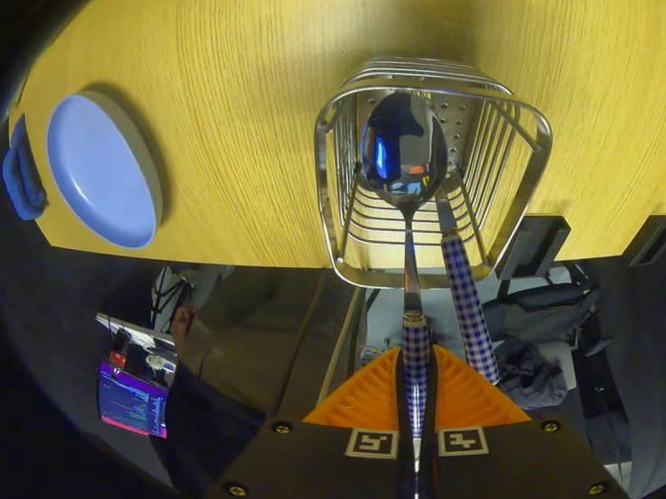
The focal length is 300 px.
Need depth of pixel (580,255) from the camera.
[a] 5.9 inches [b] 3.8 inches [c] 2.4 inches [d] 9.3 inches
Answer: [d] 9.3 inches
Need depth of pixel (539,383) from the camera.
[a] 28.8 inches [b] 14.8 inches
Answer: [a] 28.8 inches
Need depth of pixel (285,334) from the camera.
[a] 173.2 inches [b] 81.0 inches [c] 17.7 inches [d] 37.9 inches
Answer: [c] 17.7 inches
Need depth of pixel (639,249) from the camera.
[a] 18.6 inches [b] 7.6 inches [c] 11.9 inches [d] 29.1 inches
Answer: [b] 7.6 inches
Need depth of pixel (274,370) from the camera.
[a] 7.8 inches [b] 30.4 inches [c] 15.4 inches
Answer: [c] 15.4 inches
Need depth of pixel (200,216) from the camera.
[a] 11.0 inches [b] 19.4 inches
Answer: [a] 11.0 inches
